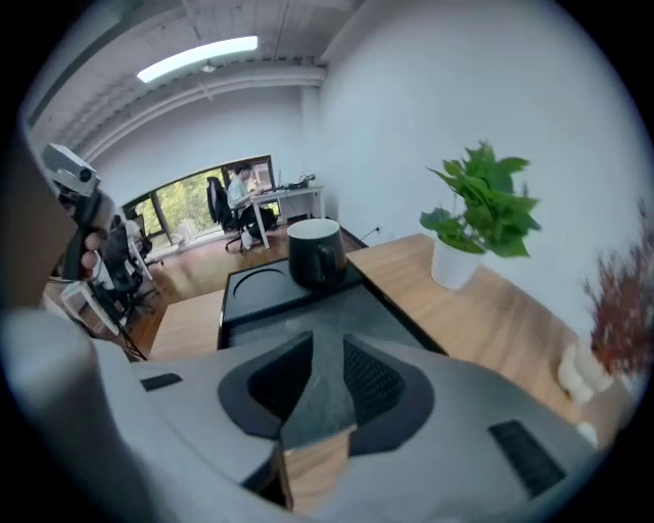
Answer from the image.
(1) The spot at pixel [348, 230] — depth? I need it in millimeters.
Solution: Approximately 2230 mm.
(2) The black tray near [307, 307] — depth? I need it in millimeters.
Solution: Approximately 191 mm.
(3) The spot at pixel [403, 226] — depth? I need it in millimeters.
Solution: Approximately 1251 mm.
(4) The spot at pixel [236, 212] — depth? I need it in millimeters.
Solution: Approximately 2124 mm.
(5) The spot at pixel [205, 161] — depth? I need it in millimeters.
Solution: Approximately 2203 mm.
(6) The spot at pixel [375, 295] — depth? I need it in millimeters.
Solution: Approximately 194 mm.
